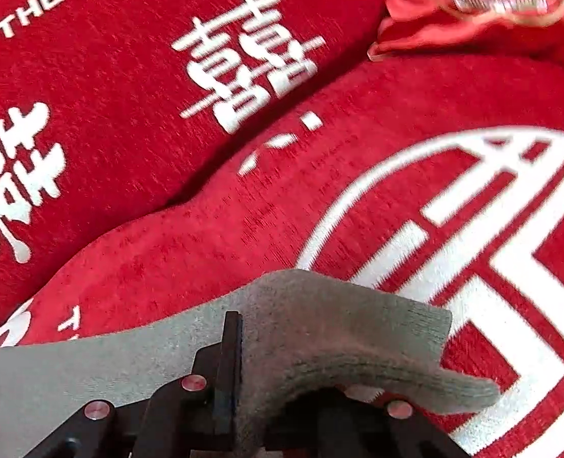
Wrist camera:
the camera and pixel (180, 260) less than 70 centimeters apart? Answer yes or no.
yes

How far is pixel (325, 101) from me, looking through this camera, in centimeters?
34.9 centimeters

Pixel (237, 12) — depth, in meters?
0.312 meters

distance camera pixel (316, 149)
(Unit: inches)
11.7 inches

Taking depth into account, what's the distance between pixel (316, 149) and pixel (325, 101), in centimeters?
9.3 centimeters

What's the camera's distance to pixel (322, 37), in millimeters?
355 millimeters

